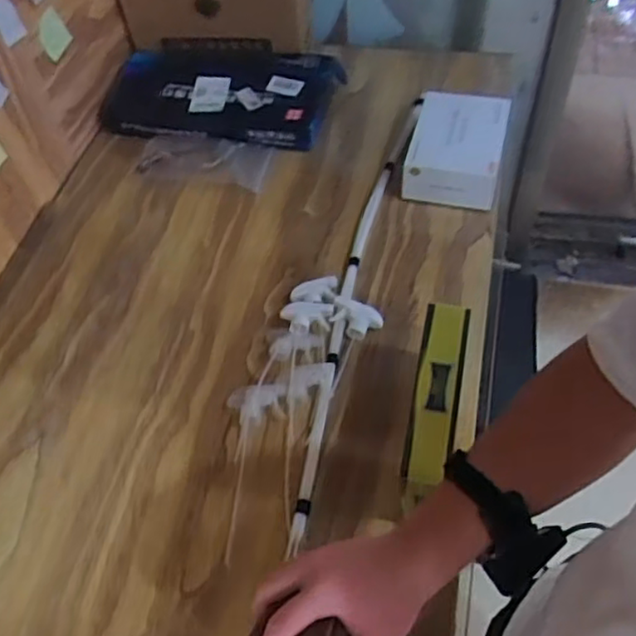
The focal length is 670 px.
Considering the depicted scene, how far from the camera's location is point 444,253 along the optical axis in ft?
3.97

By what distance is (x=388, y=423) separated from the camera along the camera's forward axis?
1.03 m

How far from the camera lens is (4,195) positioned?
1222mm

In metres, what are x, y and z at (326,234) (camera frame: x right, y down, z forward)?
(0.017, -0.158, 1.263)

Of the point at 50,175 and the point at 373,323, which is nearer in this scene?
the point at 373,323

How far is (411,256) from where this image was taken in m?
1.20

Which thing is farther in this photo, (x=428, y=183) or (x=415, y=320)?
(x=428, y=183)

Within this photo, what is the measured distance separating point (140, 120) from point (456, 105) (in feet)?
2.19

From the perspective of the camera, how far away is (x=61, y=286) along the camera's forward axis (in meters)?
1.24

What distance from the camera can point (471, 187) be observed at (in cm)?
123.3

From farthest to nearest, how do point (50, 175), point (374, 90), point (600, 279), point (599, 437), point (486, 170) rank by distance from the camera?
point (600, 279) → point (374, 90) → point (50, 175) → point (486, 170) → point (599, 437)

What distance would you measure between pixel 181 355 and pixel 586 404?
703 millimetres

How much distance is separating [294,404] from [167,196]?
0.53 meters

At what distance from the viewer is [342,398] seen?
1032mm

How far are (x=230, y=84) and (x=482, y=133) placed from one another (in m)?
0.56

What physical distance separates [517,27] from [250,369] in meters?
0.99

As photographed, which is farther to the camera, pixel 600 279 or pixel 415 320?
pixel 600 279

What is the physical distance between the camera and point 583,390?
1.805 feet

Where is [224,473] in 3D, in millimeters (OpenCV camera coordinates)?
(-141, 236, 1007)

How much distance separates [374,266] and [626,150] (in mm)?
1701

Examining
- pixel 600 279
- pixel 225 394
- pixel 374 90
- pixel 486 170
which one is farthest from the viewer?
pixel 600 279

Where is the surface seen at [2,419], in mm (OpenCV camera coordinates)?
(-538, 174, 1137)

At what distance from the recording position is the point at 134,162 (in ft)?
4.70
